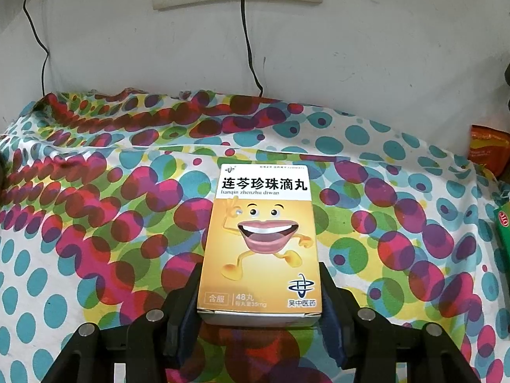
is the yellow box thinner than 8 cm across
Return a boolean.
Answer: true
Depth of the yellow box from the viewer?
Answer: 10.0 cm
